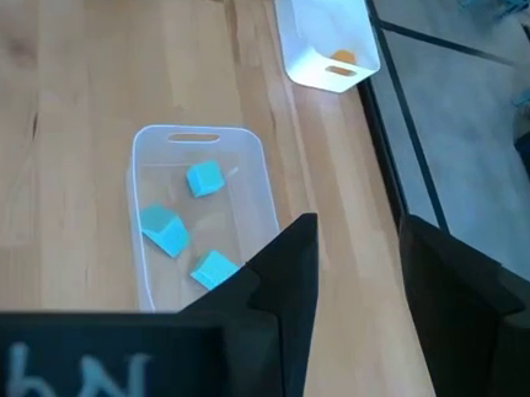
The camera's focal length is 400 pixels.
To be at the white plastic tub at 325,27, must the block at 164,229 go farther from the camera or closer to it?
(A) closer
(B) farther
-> (B)
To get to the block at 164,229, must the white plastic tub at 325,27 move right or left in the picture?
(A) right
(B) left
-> (B)
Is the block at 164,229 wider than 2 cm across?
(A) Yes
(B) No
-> (A)
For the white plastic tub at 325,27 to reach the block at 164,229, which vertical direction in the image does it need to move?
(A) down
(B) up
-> (A)
